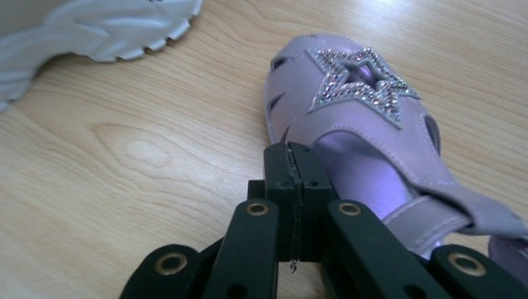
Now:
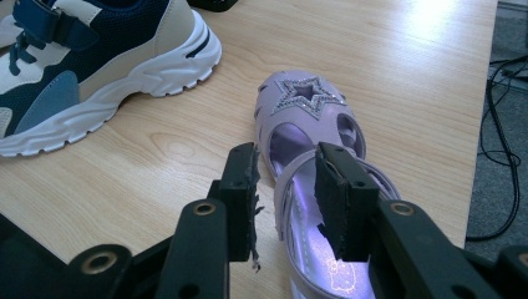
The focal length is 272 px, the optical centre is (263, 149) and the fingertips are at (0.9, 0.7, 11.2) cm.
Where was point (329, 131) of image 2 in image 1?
[420, 148]
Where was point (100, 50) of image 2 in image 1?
out of view
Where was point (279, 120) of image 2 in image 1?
[327, 123]
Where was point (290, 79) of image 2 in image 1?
[333, 49]
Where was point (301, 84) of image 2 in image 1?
[352, 59]
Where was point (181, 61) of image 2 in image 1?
[140, 6]
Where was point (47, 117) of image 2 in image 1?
out of view
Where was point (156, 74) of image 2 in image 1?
[97, 24]
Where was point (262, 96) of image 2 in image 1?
[281, 75]
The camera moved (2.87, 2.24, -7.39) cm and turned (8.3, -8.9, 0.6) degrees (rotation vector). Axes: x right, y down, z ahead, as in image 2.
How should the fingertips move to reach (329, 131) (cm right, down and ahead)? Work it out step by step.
In image 1: (420, 148)
Lens distortion: small
With the camera's turn undone = (420, 148) rotated by (-8.3, 8.9, -0.6) degrees = (485, 188)
Disparity in x = 485 − 329 = 156 px
Pixels from centre = 485 − 263 = 222 px
Depth = (focal length × move right − pixels from centre × move ahead) ÷ disparity = (272 × 2.87 − 222 × (-7.39)) ÷ 156 = (780.64 − (-1640.58)) ÷ 156 = 2421.22 ÷ 156 = 15.5 cm
Right of the camera = (x − centre x) × depth ÷ focal length = (329 − 263) × 15.5 ÷ 272 = 3.8 cm
Down from the camera = (y − centre y) × depth ÷ focal length = (131 − 149) × 15.5 ÷ 272 = -1.0 cm
From the fingertips = (right, down, depth) − fingertips = (3.8, -1.0, 15.5) − (0.9, 0.7, 11.2) = (2.9, -1.7, 4.3) cm
Would the fingertips close on that exact spot? no
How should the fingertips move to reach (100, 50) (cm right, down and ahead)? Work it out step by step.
In image 1: out of view, so can't triangulate
Depth ≈ 19.7 cm
Right of the camera ≈ -12.0 cm
Down from the camera ≈ -7.2 cm
From the fingertips = (right, down, depth) − fingertips = (-12.0, -7.2, 19.7) − (0.9, 0.7, 11.2) = (-12.9, -7.9, 8.5) cm
Would the fingertips close on that exact spot? no
